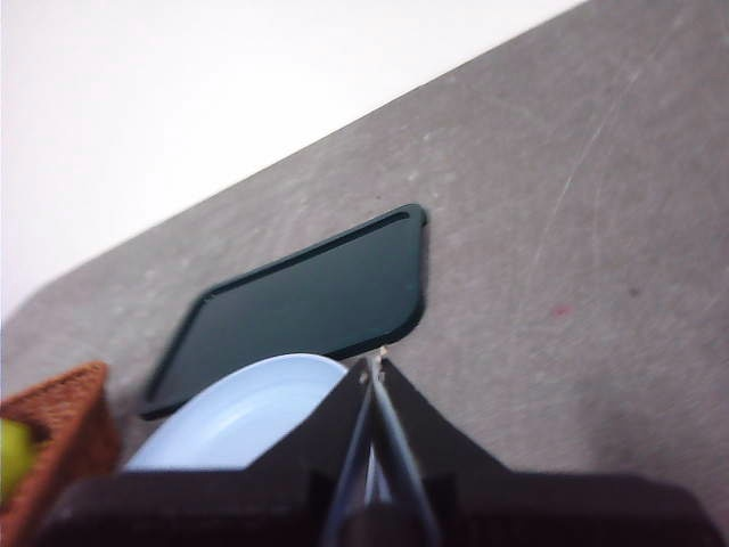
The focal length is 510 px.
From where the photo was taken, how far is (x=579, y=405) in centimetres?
23.6

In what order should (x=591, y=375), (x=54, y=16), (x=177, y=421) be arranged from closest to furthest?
(x=591, y=375) → (x=177, y=421) → (x=54, y=16)

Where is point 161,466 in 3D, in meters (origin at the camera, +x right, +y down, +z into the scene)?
(-0.134, 0.123, 0.326)

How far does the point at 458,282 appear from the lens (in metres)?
0.349

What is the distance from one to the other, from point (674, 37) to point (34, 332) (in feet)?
2.965

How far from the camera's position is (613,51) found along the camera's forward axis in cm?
49.7

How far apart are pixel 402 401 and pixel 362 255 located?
33.1 centimetres

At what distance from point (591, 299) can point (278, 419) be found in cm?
19.8

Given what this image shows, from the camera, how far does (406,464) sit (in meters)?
0.085

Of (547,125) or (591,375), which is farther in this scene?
(547,125)

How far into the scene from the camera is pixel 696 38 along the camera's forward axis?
0.435 metres

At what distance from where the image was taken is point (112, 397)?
0.487m

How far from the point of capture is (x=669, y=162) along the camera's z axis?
0.331m

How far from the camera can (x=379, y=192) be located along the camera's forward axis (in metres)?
0.529

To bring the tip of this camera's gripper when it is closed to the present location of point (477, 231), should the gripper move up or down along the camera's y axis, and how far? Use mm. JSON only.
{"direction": "up", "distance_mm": 59}

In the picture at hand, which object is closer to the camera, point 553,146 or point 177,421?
point 177,421

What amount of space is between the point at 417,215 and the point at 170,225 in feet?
1.897

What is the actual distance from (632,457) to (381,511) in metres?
0.180

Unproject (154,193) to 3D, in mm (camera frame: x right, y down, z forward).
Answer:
(-372, -134, 876)

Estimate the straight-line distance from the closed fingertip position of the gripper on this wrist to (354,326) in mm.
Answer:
239

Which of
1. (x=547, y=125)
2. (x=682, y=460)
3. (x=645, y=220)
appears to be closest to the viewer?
(x=682, y=460)

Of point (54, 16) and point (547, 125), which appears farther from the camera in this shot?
point (54, 16)

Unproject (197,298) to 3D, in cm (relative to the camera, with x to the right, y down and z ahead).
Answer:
(-18.3, 2.7, 53.5)

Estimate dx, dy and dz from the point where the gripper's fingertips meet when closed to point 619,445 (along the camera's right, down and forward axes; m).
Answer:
(0.100, 0.042, 0.090)

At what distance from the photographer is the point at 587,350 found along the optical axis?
25.6 centimetres

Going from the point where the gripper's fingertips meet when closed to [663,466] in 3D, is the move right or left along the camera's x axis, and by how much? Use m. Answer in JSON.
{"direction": "right", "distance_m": 0.110}

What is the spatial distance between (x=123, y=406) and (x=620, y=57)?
1.820ft
